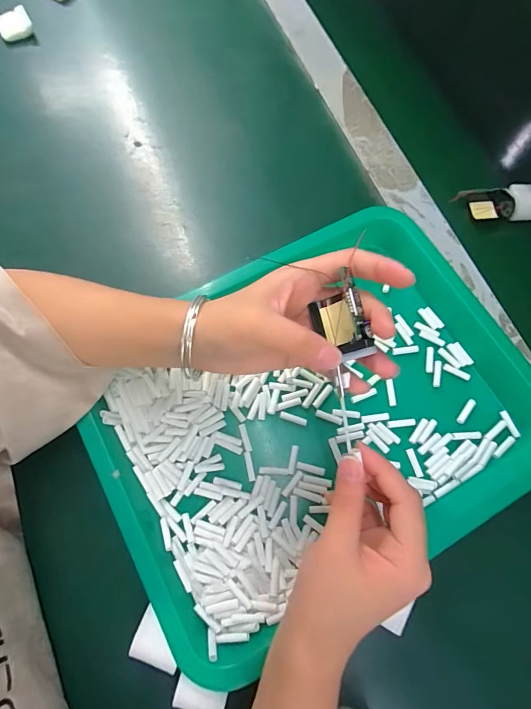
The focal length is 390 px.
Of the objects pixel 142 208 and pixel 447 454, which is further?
pixel 142 208

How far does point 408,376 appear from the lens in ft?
1.093

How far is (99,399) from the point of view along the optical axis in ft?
0.984

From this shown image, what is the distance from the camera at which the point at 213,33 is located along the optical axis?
1.598 feet

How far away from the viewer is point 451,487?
0.987ft

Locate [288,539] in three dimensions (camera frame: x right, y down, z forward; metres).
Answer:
(0.017, 0.135, 0.281)

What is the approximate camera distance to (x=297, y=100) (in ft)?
1.375

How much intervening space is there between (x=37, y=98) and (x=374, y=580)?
21.44 inches

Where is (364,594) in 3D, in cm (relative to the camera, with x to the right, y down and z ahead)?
(5.3, 12.9, 20.6)

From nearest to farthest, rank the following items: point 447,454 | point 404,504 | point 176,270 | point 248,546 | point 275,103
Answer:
point 404,504 → point 248,546 → point 447,454 → point 176,270 → point 275,103

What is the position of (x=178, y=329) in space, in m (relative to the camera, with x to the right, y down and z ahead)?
(-0.054, -0.015, 0.246)

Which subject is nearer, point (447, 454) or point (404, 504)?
point (404, 504)

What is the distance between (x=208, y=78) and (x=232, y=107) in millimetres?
59

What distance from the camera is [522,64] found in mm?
778

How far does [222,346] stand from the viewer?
0.755ft

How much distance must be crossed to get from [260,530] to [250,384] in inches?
4.41

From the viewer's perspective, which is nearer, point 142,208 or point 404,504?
point 404,504

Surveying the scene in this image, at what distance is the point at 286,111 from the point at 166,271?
22.4 cm

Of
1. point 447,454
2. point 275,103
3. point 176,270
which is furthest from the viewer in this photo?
point 275,103

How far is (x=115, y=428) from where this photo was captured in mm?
301

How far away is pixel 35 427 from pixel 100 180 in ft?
0.852

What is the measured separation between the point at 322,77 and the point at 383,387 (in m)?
0.376

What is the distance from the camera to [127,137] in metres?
0.418
